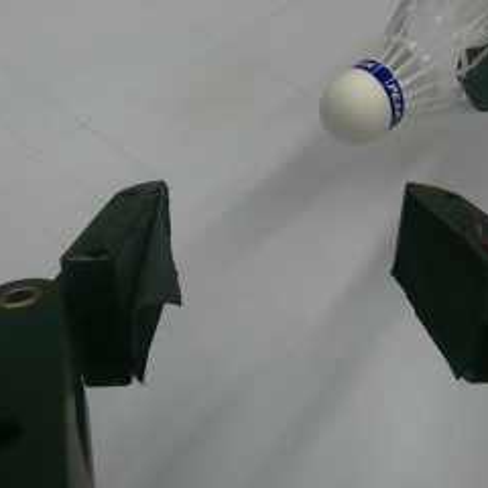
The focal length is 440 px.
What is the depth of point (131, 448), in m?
0.158
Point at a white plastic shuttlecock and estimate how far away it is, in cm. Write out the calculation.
Position in the image: (401, 84)
Edge pixels: (389, 25), (462, 90)
Size in pixels = √((462 - 389)² + (90 - 25)²) = 98 px
True size ≈ 3.4 cm
Distance from the camera = focal length × true size / size in pixels = 440 × 3.4 / 98 = 15.3 cm
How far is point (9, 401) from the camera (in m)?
0.053
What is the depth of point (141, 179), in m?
0.231
